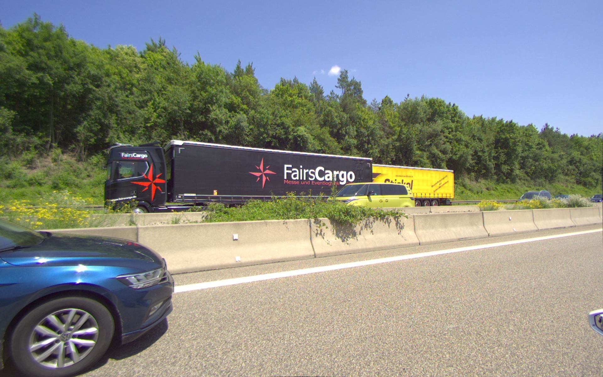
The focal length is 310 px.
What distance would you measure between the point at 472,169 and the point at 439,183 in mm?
36668

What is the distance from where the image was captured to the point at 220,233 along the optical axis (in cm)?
604

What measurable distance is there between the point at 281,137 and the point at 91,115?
1982 centimetres

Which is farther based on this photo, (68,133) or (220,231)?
(68,133)

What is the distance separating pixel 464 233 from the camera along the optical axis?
9.90 m

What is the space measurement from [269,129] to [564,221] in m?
29.9

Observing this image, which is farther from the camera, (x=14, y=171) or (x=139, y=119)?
(x=139, y=119)

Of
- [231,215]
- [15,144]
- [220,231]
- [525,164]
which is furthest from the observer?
[525,164]

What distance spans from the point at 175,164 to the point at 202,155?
4.72 feet

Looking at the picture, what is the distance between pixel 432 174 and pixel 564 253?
25894 millimetres

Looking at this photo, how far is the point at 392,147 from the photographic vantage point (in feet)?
164

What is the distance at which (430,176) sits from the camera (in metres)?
32.2

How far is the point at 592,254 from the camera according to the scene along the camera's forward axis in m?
7.54

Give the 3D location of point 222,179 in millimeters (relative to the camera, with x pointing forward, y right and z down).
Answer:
(16904, -4461, -584)

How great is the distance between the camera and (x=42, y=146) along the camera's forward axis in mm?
28964

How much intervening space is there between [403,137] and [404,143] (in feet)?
6.05

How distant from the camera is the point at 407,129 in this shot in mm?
49918

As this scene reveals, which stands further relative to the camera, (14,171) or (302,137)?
(302,137)

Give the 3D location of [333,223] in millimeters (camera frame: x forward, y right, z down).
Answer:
(7416, 718, 753)

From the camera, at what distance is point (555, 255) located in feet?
23.9

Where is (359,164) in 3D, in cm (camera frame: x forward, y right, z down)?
(2223, 401, -181)

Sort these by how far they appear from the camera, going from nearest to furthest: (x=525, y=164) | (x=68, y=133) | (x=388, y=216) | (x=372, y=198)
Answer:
1. (x=388, y=216)
2. (x=372, y=198)
3. (x=68, y=133)
4. (x=525, y=164)

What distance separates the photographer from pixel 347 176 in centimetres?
2156
